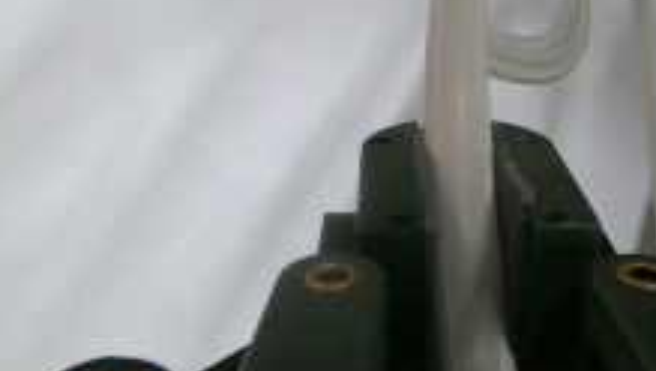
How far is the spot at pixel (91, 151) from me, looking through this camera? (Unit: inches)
9.6 inches
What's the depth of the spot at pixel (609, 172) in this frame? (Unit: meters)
0.328 meters
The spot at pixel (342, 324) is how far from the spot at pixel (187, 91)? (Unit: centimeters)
20.8 centimeters
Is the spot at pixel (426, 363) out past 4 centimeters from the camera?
yes
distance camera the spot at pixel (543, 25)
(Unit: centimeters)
35.0 centimeters
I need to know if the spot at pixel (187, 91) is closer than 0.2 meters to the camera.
no
